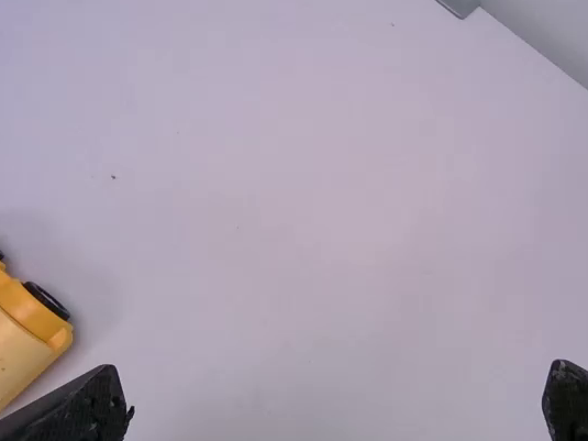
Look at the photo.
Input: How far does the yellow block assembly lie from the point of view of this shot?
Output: The yellow block assembly is at a depth of 19.1 cm.
